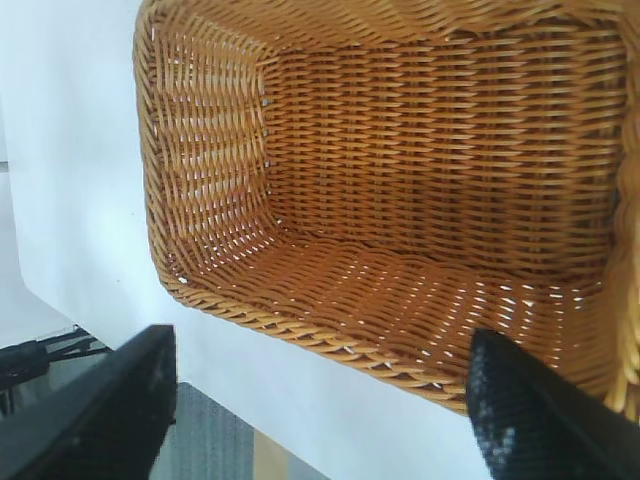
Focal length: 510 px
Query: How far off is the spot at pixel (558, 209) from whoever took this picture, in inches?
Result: 9.6 inches.
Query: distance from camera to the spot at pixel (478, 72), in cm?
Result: The camera is 25.7 centimeters from the spot at pixel (478, 72).
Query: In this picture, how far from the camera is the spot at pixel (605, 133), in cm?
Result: 22.7 centimeters, roughly.
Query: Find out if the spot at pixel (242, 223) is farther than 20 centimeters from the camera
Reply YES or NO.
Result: YES.
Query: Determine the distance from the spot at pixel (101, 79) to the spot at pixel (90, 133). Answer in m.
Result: Looks like 0.063 meters.
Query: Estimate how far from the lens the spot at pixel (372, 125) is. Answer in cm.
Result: It's about 30.2 centimeters away.
